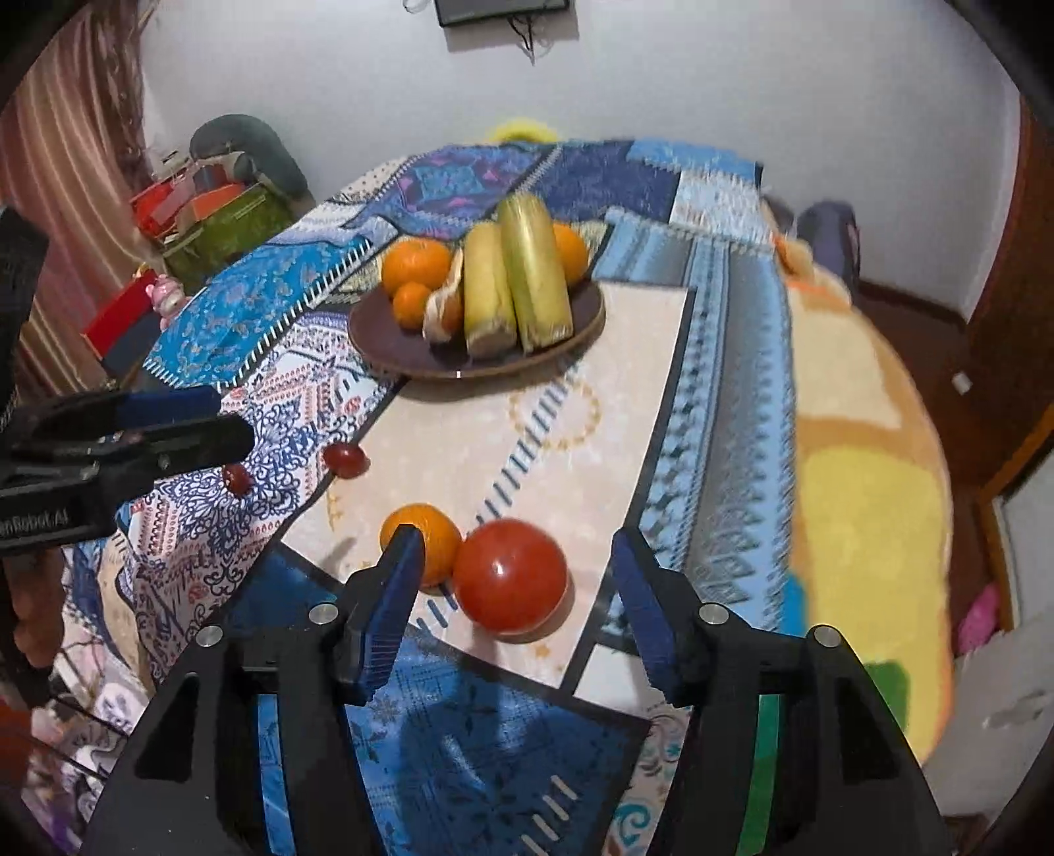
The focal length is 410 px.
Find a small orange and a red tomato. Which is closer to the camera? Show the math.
Small orange: at (572, 247), depth ≈ 28.1 cm
Red tomato: at (510, 571), depth ≈ 14.8 cm
Depths: 14.8 < 28.1
Closer to the camera: red tomato
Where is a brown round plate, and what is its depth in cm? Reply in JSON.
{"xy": [386, 346], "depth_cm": 27.7}
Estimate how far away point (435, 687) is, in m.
0.148
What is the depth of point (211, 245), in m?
1.051
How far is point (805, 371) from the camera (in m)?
0.229
